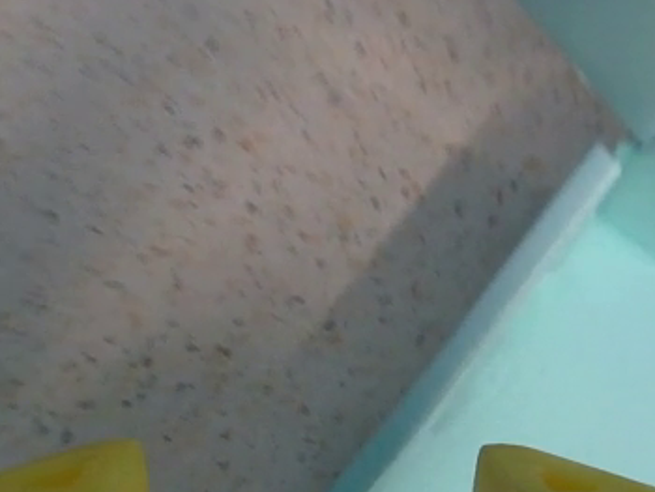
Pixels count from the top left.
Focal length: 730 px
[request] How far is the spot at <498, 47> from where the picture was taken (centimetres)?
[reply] Seen from the camera, the spot at <498, 47> lies at a depth of 18.3 centimetres.
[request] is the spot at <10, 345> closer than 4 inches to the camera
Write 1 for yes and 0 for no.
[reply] 0
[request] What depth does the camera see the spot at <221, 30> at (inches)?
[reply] In this image, the depth of the spot at <221, 30> is roughly 7.8 inches.
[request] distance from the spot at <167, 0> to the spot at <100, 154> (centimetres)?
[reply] The distance from the spot at <167, 0> to the spot at <100, 154> is 4.8 centimetres.
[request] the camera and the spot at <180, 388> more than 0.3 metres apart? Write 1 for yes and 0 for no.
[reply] 0
